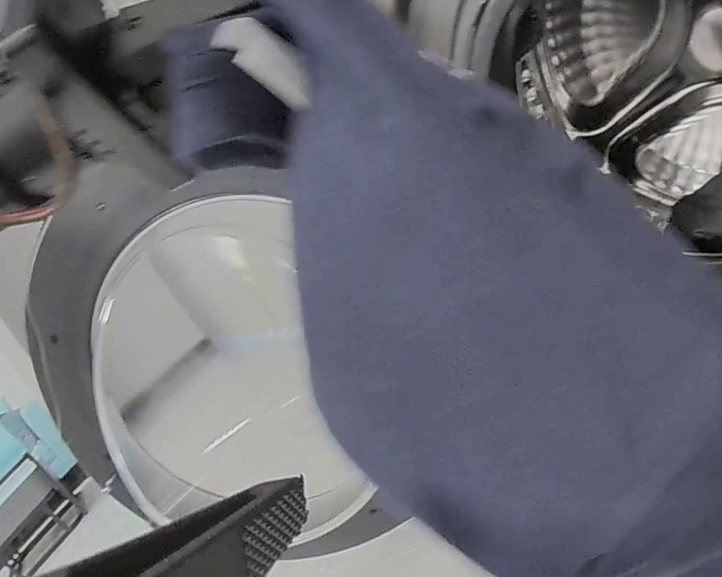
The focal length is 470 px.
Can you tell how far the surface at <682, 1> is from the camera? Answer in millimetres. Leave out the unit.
377
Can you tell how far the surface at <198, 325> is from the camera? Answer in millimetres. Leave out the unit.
425
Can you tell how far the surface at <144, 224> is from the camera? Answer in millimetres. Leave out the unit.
400
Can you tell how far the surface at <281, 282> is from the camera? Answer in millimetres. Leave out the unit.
400
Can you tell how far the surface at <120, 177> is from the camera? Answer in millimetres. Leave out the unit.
387
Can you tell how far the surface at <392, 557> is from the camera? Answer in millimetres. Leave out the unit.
798
